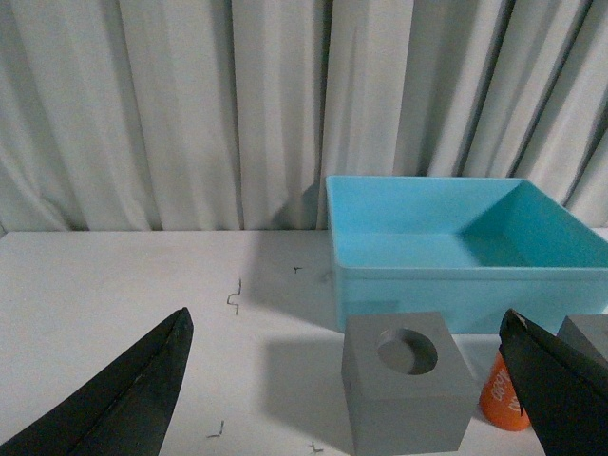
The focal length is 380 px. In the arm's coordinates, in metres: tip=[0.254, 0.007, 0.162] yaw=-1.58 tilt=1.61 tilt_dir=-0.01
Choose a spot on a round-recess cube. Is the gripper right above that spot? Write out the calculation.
Round-recess cube: at (408, 385)
Spot straight below the gripper: below the picture
Gap right in the picture ≈ 0.077 m
Gap up in the picture ≈ 0.120 m
Picture right, in the arm's axes = (cos(yaw), sin(yaw)) = (cos(-1.58), sin(-1.58)) = (-0.009, -1.000)
Picture up, in the arm's axes = (-sin(yaw), cos(yaw)) = (1.000, -0.009)
Move = gap right * picture right + gap up * picture up = 0.077 * (-0.009, -1.000) + 0.120 * (1.000, -0.009) = (0.119, -0.078) m
New position = tip + move = (0.254, 0.007) + (0.119, -0.078) = (0.373, -0.071) m
Distance to move = sqrt(0.119^2 + (-0.078)^2) = 0.142 m
Lined up (within 0.02 m)? 0.142 >= 0.02, so no
